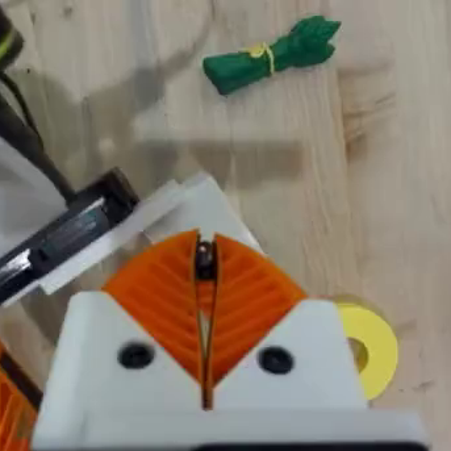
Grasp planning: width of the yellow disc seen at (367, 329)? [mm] 30 mm
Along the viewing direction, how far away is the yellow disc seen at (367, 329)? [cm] 40.0 cm
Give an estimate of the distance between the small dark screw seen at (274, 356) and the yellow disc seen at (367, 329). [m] 0.298 m
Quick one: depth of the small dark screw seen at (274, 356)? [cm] 13.4 cm
